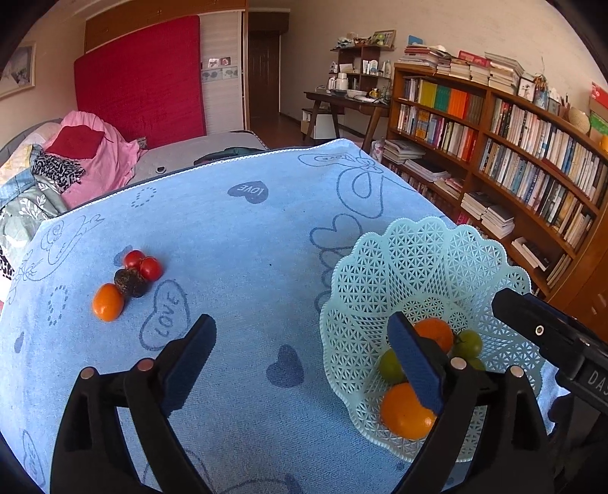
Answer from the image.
Query: Does the gap between the lens and the blue cloth at (243, 236) exceed 0.4 meters? Yes or no? Not visible? Then just say N/A.
Result: no
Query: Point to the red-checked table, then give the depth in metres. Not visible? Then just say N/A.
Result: N/A
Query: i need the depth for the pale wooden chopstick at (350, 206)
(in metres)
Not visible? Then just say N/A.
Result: N/A
